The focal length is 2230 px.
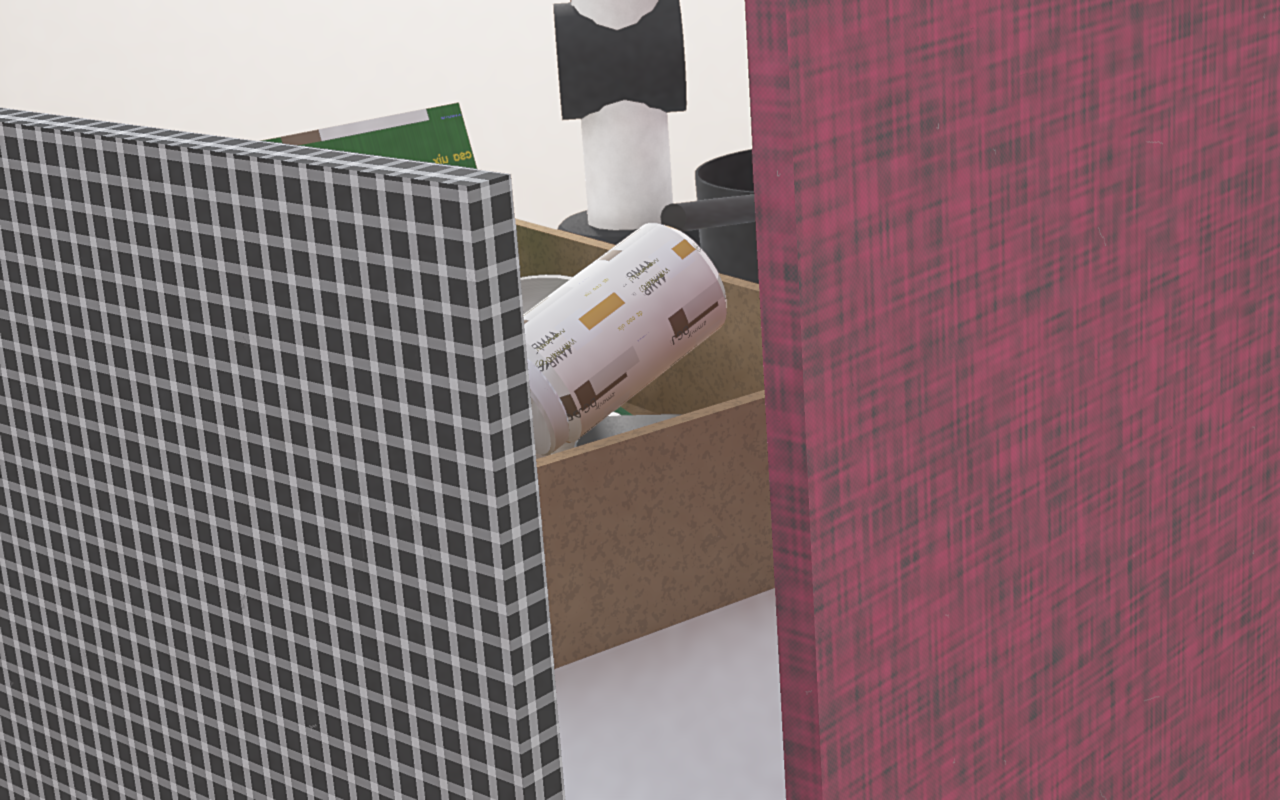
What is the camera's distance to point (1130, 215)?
1062mm

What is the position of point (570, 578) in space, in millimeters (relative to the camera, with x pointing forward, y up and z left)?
(1238, -99, 39)

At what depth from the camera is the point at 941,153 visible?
93.2cm

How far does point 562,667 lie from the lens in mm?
1247

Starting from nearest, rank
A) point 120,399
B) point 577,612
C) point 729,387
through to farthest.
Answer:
point 120,399, point 577,612, point 729,387

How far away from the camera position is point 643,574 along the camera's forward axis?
4.164 feet

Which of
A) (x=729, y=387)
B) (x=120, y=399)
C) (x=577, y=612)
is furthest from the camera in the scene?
(x=729, y=387)

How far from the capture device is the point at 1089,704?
3.637 feet

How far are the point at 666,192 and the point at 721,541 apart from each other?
2.682 feet

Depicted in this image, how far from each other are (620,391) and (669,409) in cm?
30.2

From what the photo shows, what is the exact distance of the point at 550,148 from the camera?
4343 mm

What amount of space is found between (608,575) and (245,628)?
15.51 inches

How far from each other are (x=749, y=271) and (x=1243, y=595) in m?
0.70

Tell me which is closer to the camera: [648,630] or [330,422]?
[330,422]

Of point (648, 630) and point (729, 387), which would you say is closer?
point (648, 630)

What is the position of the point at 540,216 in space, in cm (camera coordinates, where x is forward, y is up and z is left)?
(438.3, 36.0, 19.5)

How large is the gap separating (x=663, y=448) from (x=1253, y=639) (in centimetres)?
34.5

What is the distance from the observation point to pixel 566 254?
1697 millimetres

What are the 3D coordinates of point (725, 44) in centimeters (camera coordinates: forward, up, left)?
(430.6, 68.5, -16.5)

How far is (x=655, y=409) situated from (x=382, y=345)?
87.6 cm

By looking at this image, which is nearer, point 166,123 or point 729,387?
point 729,387

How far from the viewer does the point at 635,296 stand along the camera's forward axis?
133.5 cm

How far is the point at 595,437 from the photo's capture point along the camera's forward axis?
56.33 inches
